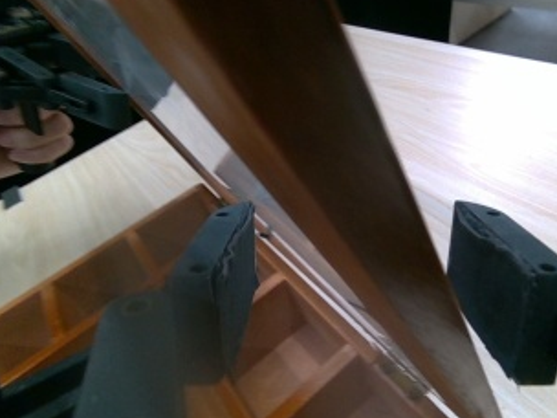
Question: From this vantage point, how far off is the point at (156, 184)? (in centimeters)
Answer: 45.1

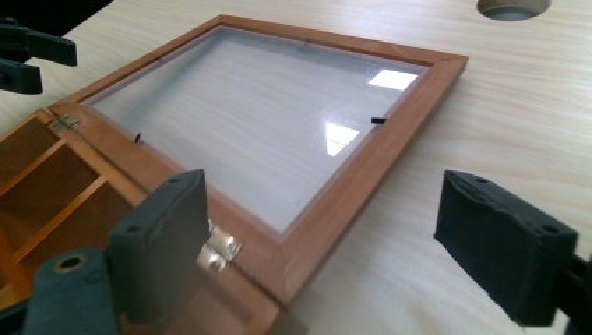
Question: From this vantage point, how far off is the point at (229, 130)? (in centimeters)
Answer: 24.3

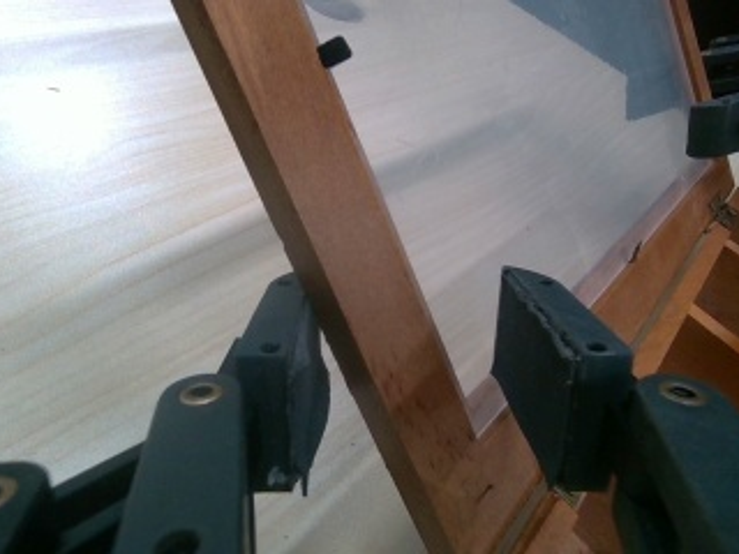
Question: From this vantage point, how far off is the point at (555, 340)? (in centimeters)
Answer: 7.5

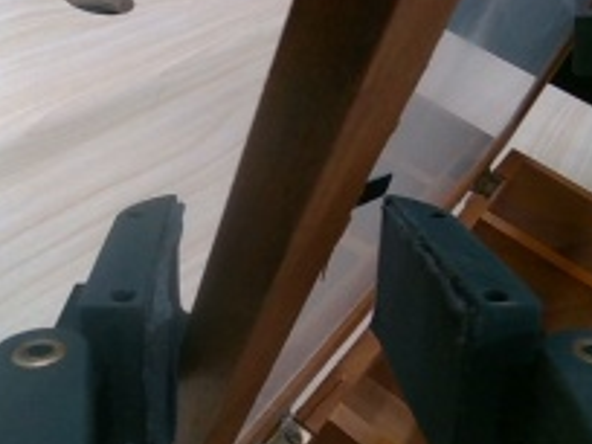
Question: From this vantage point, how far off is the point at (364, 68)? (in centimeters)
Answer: 5.7

